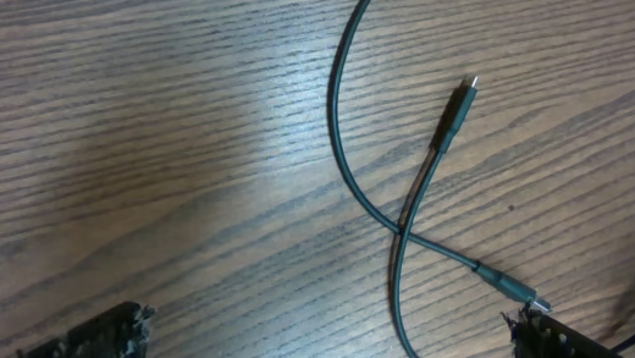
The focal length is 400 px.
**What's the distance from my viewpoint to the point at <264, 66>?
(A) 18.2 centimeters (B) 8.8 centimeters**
A

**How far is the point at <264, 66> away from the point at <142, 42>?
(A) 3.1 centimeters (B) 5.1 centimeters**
B

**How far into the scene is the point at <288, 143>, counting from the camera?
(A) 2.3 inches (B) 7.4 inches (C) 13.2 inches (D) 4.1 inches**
B

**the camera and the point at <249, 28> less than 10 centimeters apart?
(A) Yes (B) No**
B

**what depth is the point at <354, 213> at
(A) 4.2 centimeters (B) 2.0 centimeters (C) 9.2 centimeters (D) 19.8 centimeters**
D

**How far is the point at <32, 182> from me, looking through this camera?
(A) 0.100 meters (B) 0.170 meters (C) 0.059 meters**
B

